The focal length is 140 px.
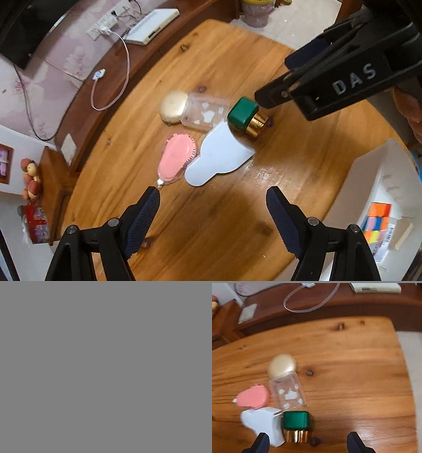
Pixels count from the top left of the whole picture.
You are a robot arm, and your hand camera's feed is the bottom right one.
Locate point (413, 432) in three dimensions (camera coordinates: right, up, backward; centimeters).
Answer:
(14.7, -8.7, -16.1)

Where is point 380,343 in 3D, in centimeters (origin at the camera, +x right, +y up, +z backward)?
(11.5, 5.0, -23.7)

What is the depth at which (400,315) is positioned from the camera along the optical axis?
80.5 centimetres

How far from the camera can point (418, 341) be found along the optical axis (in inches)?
36.03

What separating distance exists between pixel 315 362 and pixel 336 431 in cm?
11.8

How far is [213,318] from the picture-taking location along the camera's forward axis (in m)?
0.81

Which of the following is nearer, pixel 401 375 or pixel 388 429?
pixel 388 429

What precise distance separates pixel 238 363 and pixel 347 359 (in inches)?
8.98

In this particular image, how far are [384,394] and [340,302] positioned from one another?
2.255 feet

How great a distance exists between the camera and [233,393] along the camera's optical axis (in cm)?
25.0

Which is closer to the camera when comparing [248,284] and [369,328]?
[369,328]

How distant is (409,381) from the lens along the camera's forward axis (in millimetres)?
198

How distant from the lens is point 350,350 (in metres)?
0.24

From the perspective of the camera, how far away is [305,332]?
0.28 m

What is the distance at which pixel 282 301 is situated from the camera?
831 millimetres

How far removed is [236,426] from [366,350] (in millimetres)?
272

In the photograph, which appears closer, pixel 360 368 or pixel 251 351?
pixel 360 368
